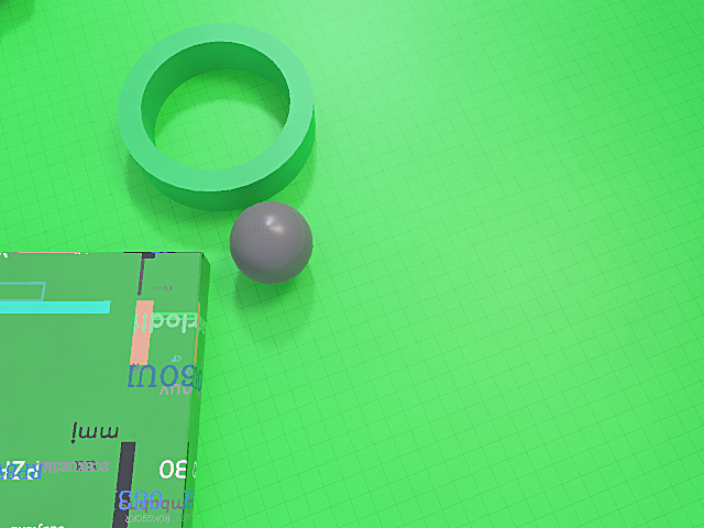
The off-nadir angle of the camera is 19°.
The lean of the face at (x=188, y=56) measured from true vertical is 0°.
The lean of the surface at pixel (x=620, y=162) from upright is 90°.
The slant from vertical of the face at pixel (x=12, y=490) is 90°.
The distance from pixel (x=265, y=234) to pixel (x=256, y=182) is 0.04 metres.
